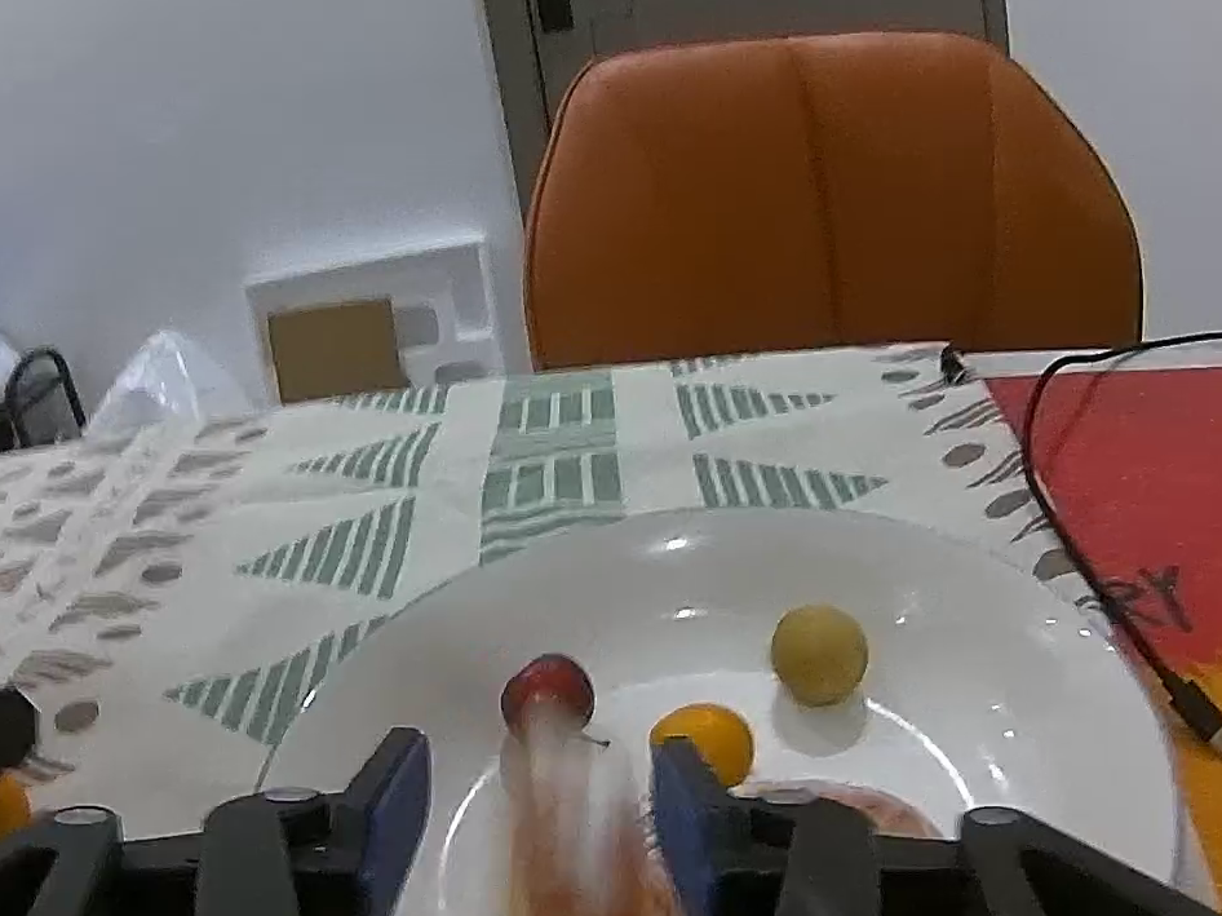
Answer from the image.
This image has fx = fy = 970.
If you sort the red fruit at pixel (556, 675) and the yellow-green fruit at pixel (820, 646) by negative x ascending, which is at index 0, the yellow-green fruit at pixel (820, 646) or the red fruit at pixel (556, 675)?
The yellow-green fruit.
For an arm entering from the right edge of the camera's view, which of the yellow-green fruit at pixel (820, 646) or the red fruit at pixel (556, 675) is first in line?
The yellow-green fruit.
